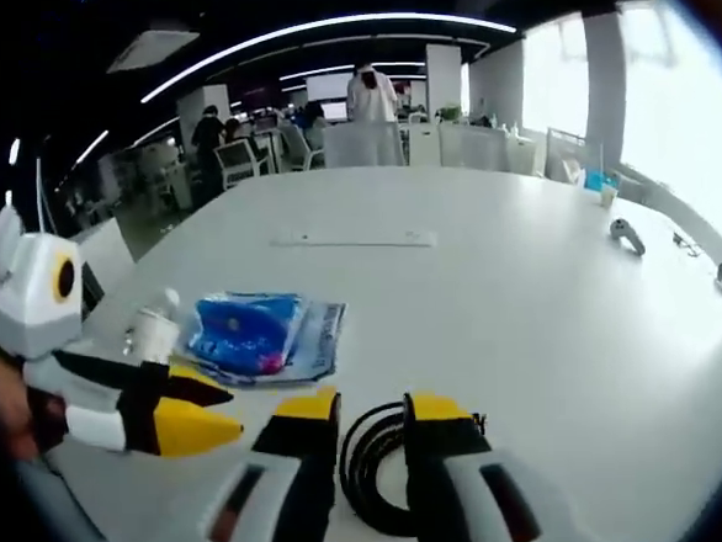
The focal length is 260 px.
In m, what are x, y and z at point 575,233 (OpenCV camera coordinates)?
(0.506, -0.095, 0.449)

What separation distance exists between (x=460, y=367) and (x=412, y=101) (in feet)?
19.084

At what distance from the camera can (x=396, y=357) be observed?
0.839 ft

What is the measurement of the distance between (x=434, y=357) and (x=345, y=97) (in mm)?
3257

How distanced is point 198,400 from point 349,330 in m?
0.186

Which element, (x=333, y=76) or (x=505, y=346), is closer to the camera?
(x=505, y=346)

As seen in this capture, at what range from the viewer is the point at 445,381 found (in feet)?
0.738

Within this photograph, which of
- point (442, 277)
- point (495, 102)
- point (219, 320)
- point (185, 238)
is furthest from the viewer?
point (495, 102)

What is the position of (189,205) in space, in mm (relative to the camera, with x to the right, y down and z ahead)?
(-2675, -1048, 3285)

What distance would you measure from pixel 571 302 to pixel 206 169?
12.428 ft

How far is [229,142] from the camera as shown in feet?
7.224

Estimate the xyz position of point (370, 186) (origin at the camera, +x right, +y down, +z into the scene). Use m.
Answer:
(0.026, -0.247, 0.727)

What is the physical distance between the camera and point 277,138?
10.712 feet

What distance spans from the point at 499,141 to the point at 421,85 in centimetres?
449.2

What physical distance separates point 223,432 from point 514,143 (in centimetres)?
325.0

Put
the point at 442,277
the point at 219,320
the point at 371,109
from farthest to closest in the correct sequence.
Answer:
the point at 371,109
the point at 442,277
the point at 219,320

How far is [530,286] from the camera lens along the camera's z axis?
0.323 metres

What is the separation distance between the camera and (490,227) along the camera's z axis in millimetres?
478

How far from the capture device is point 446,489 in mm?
43

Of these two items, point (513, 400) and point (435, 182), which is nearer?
point (513, 400)

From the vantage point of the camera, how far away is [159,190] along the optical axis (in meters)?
3.268

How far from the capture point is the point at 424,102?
4542mm

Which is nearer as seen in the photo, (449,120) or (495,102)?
(449,120)
